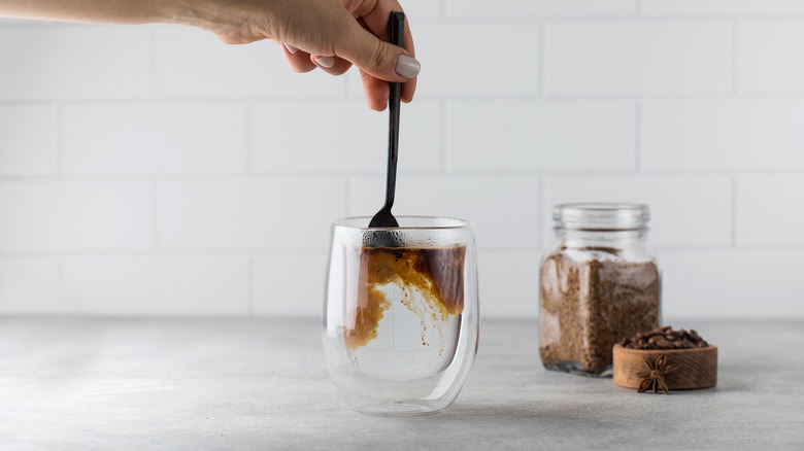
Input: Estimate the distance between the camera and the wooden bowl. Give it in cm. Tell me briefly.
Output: The depth is 87.6 cm.
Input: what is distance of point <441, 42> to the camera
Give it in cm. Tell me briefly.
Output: That's 118.1 cm.
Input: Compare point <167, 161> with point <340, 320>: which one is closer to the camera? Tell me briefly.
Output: Point <340, 320>, I think.
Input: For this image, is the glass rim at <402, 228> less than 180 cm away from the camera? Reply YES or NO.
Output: YES
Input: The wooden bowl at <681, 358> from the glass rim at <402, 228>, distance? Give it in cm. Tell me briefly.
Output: They're about 21.5 cm apart.
